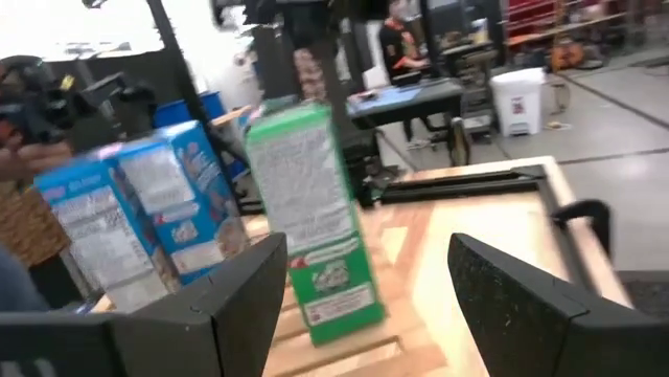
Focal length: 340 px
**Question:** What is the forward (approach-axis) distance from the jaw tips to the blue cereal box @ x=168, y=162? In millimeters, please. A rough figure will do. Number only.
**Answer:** 130

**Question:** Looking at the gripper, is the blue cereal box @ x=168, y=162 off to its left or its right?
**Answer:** left

